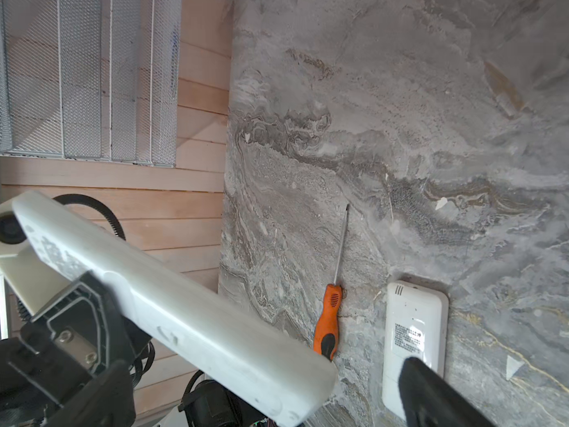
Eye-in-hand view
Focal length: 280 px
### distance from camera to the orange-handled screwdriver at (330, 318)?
About 35.5 cm

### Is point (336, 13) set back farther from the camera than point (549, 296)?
Yes

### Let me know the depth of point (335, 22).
About 36.8 cm

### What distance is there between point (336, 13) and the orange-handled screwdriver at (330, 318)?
About 36.8 cm

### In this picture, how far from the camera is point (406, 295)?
About 27.6 cm

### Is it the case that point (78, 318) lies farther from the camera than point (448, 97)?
No

